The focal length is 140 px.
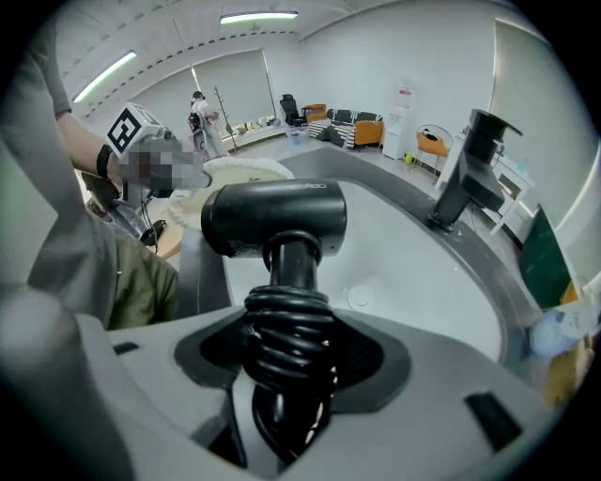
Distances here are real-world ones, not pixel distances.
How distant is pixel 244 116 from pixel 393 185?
4.266 metres

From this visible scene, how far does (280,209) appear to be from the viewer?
0.377 feet

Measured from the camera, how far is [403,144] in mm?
1667

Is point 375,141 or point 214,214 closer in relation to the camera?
point 214,214

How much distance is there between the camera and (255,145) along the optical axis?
327.6cm

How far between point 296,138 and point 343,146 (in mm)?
1046

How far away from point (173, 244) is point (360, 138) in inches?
114.74

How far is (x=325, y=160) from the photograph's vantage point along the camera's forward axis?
37.4 centimetres

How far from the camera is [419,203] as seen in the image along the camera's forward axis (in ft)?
0.731

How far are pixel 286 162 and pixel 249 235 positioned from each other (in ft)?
1.196

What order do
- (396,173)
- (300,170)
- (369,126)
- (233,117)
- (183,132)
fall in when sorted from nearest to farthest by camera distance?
1. (300,170)
2. (396,173)
3. (369,126)
4. (183,132)
5. (233,117)

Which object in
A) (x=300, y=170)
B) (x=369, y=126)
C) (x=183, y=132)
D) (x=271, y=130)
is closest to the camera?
(x=300, y=170)

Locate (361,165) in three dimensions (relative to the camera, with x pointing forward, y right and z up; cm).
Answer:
(33.3, 18.4, 19.9)

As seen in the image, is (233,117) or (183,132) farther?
(233,117)

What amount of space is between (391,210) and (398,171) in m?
2.168

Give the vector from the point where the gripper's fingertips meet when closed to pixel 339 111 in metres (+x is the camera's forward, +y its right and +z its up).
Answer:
(2.328, 1.059, 2.937)

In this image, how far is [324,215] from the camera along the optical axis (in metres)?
0.116

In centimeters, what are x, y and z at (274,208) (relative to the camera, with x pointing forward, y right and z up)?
(11.5, -1.5, 2.6)

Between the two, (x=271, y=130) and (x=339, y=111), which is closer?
(x=339, y=111)

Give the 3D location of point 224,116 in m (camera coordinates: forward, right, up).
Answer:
(2.458, -1.557, 2.836)

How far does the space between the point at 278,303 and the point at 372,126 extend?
3002mm

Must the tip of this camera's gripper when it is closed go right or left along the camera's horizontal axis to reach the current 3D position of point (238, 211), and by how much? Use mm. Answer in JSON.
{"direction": "left", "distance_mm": 40}

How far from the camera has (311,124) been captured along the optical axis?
8.885ft

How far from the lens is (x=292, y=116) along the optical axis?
2919 millimetres

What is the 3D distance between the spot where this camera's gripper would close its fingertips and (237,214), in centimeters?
8.5

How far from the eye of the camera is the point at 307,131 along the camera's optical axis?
2.770 m
